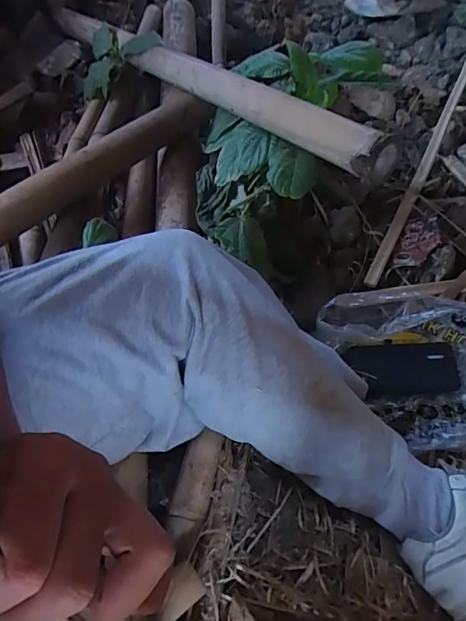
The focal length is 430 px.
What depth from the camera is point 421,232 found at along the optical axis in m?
0.770

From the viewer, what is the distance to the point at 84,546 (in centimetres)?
16.7

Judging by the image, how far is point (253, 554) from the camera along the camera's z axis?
566 mm

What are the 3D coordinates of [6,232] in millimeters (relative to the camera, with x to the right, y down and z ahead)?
(-331, -113, 635)

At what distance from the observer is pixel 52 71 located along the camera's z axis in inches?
38.02

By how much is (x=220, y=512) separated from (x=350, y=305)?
36.4 cm

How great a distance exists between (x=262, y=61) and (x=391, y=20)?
1.870 feet

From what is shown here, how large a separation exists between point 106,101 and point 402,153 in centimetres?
58.7

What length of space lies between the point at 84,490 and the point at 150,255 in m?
0.323

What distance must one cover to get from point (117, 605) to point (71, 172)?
0.595m

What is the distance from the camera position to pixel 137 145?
728 mm

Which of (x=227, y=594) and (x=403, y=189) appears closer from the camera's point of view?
(x=227, y=594)

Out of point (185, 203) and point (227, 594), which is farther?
point (185, 203)

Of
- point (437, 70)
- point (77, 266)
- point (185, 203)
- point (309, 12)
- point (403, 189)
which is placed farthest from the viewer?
point (309, 12)

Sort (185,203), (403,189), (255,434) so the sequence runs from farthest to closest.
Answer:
(403,189) → (185,203) → (255,434)

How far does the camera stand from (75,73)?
95.2 cm

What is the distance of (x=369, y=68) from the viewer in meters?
0.594

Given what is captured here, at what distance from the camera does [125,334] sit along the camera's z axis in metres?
0.445

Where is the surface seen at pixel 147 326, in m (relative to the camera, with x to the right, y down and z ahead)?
(-0.090, 0.017, 0.453)

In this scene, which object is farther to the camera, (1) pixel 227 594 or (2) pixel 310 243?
(2) pixel 310 243

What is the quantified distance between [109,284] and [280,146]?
33.2 centimetres

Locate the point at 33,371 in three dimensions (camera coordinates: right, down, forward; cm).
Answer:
(-19.0, 5.8, 41.0)

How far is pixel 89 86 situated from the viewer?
0.870 m
